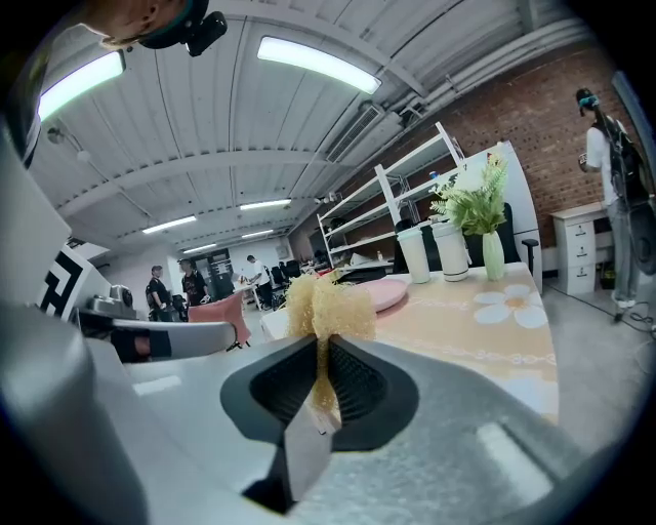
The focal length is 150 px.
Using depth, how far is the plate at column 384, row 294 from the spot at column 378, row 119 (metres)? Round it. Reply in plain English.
Between the plate at column 384, row 294 and the spot at column 378, row 119, the distance is 2.50 m.
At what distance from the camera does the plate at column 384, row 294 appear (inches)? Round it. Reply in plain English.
From the lens, the plate at column 384, row 294 is about 19 in away.
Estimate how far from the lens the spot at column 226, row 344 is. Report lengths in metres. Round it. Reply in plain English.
The camera is separated from the spot at column 226, row 344 by 0.11 m.
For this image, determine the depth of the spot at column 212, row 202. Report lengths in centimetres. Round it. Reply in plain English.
In camera coordinates, the spot at column 212, row 202 has a depth of 307 cm.
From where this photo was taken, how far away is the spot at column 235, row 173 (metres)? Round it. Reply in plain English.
Looking through the camera, the spot at column 235, row 173 is about 2.47 m away.
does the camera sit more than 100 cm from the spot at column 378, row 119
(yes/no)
Yes
